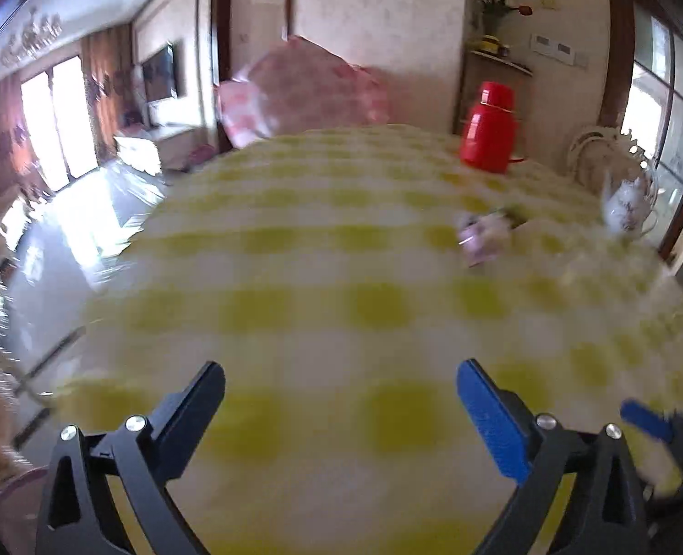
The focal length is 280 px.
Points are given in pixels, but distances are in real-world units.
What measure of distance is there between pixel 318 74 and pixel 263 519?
1318 mm

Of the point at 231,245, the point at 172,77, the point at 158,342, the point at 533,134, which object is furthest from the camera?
the point at 172,77

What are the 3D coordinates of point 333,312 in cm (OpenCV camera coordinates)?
(-0.7, 3.2, 25.4)

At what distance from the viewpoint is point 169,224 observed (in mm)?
355

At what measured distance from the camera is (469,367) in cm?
10.1

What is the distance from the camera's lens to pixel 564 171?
1.062 m

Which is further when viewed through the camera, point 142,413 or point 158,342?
point 158,342

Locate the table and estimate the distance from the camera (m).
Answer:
(343, 267), 0.302 m

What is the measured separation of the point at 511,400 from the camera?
76 millimetres

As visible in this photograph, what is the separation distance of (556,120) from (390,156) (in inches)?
46.19

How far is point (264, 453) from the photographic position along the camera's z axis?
15.6 cm

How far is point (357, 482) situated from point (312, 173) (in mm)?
478

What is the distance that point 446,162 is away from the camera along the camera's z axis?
61.3cm

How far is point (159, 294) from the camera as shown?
0.836 feet

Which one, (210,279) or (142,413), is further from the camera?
(210,279)

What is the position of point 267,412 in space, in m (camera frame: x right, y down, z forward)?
(-0.053, 0.095, 0.180)

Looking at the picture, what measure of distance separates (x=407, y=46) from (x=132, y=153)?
3.321 meters

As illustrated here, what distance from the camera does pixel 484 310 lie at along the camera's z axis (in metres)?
0.265

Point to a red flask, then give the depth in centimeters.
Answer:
(489,127), 54.5 centimeters
